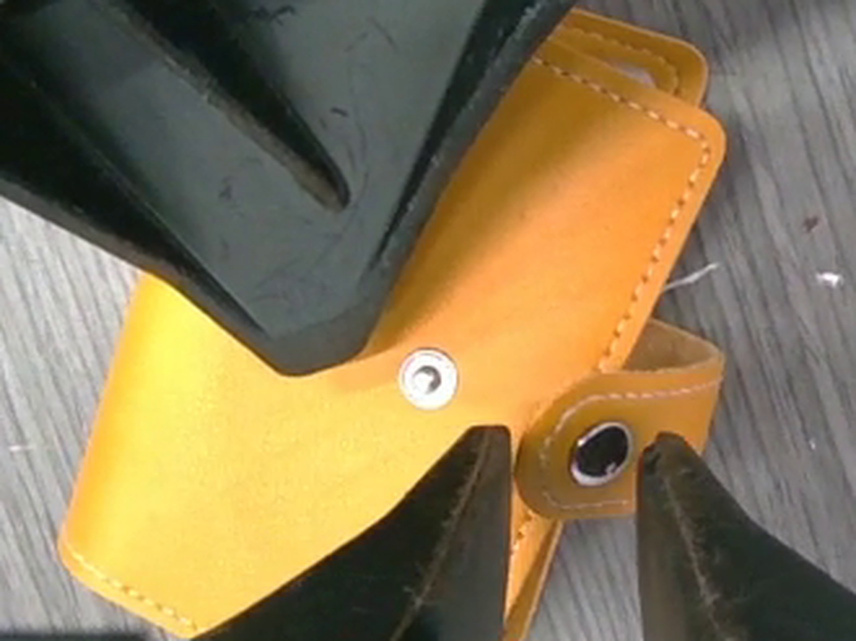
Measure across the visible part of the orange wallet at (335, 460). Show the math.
Real size ~ 10.1 cm
Endpoints: (112, 598), (680, 249)
Size in the image = sqrt((680 - 112)**2 + (598 - 249)**2) = 667 px
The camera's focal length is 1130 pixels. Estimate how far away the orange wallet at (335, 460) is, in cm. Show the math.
Distance = focal length * real size / size in the image = 1130 * 10.1 / 667 = 17.1 cm
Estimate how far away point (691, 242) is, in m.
0.176
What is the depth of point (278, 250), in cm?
13.4
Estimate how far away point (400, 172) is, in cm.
12.8
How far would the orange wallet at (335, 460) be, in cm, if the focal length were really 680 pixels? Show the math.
Distance = focal length * real size / size in the image = 680 * 10.1 / 667 = 10.3 cm
